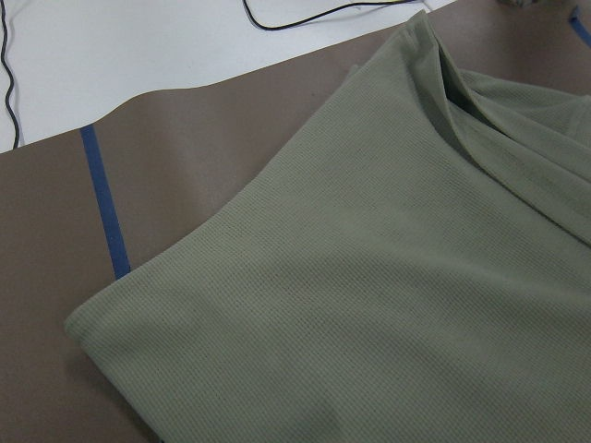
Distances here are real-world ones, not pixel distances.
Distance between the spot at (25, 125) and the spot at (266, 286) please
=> Around 37.9 centimetres, point to point.
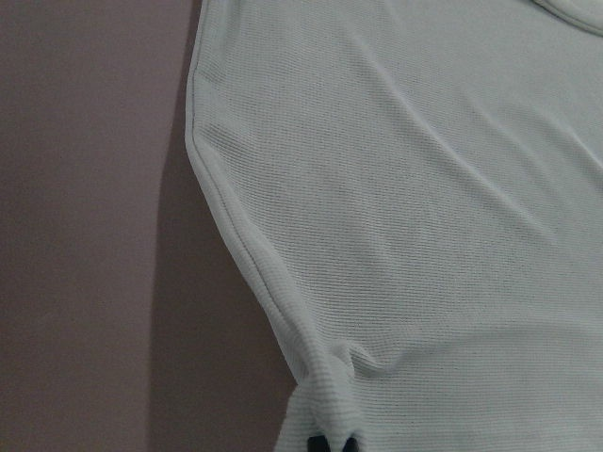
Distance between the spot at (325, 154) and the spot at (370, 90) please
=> Around 6.2 centimetres, point to point.
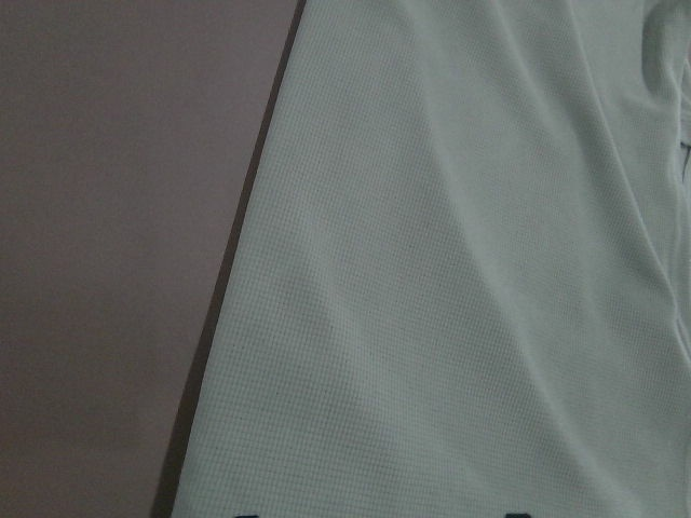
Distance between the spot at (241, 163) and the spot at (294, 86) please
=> Around 5.2 centimetres, point to point.
